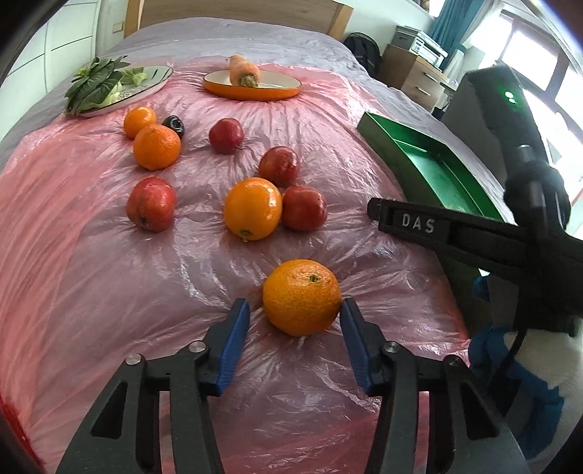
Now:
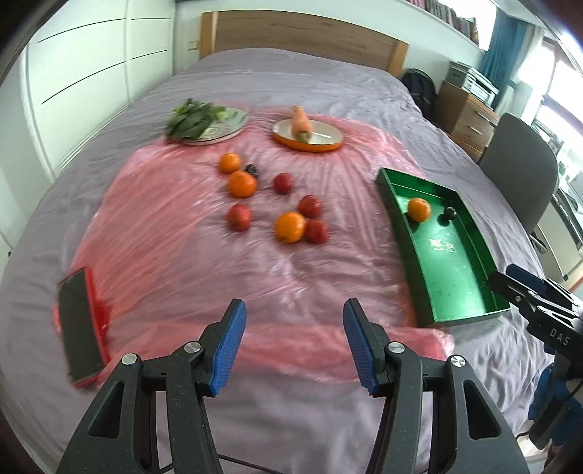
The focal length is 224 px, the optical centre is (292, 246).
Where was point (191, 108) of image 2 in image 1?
[95, 67]
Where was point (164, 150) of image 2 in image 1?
[58, 130]
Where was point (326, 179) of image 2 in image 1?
[294, 127]
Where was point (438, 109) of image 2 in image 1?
[383, 71]
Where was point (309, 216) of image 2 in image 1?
[283, 183]
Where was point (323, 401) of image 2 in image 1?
out of view
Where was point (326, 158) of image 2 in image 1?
[284, 104]
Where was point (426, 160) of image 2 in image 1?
[396, 114]
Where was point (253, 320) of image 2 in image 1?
[230, 432]
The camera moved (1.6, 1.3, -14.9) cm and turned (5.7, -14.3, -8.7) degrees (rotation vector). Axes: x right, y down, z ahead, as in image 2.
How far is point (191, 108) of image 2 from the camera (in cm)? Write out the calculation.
Same point in image 1: (95, 67)
Lens distortion: too large to triangulate
Estimated depth ~ 38.5 cm
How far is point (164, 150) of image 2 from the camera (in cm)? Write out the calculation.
Same point in image 1: (58, 130)
Lens distortion: too large to triangulate
Estimated depth ~ 37.2 cm
